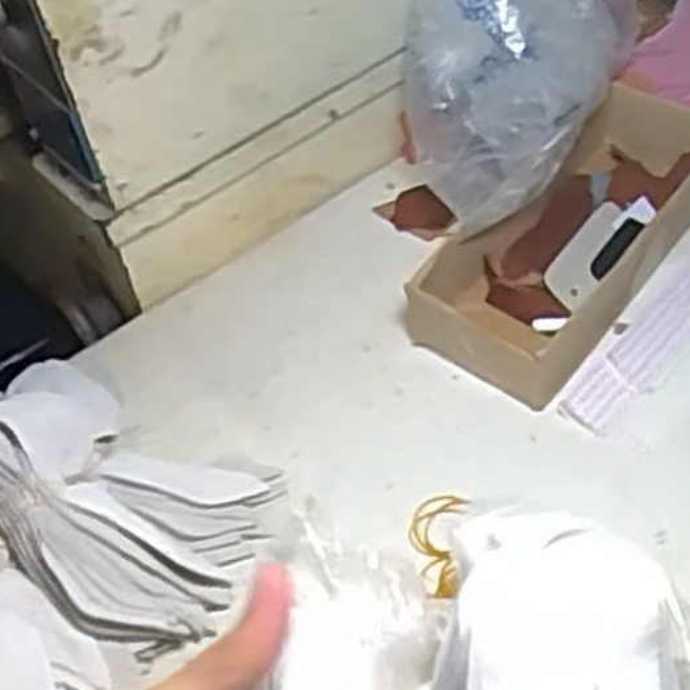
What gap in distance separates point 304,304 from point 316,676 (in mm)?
467

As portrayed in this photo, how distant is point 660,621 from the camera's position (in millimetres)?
294

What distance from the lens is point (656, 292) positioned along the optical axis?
0.76 m

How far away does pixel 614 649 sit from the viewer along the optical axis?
0.953 feet

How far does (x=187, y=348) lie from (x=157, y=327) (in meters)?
0.04

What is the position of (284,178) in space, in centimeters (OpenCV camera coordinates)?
(-4.7, -13.2, 84.1)

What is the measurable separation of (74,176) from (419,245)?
0.26m

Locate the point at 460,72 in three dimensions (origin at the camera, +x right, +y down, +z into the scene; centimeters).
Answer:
(8.7, -20.4, 78.2)

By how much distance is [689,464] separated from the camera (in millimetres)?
669

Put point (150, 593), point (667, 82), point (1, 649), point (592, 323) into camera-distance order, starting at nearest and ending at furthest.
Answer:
point (1, 649)
point (150, 593)
point (592, 323)
point (667, 82)

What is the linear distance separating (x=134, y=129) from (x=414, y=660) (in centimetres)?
46.6

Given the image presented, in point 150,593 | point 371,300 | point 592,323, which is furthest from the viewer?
point 371,300

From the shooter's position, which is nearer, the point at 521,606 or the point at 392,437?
the point at 521,606

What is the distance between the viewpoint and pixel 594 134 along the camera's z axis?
857 mm

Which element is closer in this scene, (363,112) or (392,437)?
(392,437)

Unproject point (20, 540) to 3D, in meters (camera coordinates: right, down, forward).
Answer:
(-0.176, 0.107, 0.611)

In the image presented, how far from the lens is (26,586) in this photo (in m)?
0.62

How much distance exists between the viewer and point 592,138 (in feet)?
2.82

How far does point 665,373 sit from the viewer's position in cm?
71.5

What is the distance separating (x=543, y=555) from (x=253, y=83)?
1.735 feet

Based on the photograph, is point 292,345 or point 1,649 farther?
point 292,345

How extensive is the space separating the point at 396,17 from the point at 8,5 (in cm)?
28.6

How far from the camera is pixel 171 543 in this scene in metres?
0.65
